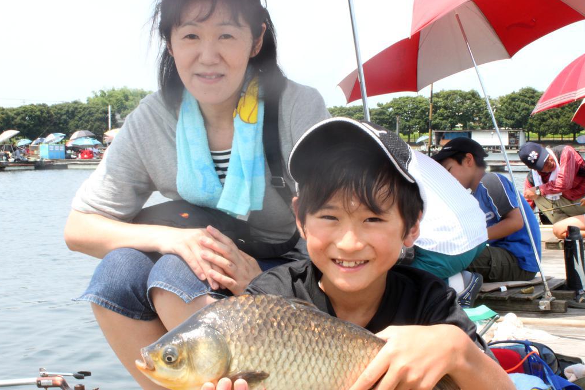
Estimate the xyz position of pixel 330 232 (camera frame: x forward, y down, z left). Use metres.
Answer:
(2.04, 0.11, -0.11)

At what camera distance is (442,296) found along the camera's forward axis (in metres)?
2.12

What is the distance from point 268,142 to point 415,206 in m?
0.69

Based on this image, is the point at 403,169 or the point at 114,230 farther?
the point at 114,230

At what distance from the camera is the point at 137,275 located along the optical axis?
7.80 ft

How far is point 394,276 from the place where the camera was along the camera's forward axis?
2.28m

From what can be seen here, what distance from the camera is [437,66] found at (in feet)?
24.1

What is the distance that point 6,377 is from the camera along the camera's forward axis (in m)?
8.70

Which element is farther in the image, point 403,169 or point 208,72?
point 208,72

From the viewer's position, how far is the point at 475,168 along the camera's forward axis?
6.04 m

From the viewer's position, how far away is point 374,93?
303 inches

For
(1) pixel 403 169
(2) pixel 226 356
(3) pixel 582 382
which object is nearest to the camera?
(2) pixel 226 356

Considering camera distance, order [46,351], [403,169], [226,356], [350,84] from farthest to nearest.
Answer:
[46,351]
[350,84]
[403,169]
[226,356]

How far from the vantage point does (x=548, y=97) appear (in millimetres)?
8827

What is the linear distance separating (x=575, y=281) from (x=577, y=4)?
2.36 metres

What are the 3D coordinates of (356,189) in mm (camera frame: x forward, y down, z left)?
(2048, -15, -187)

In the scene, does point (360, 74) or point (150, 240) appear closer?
point (150, 240)

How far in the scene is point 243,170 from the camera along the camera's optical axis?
2.56 meters

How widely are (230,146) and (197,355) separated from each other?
128 cm

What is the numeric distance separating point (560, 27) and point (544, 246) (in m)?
4.30

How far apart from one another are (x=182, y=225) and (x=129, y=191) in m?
0.27

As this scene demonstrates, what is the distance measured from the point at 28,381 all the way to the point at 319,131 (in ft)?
11.1

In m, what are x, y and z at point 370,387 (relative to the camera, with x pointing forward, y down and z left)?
(1.72, 0.47, -0.19)
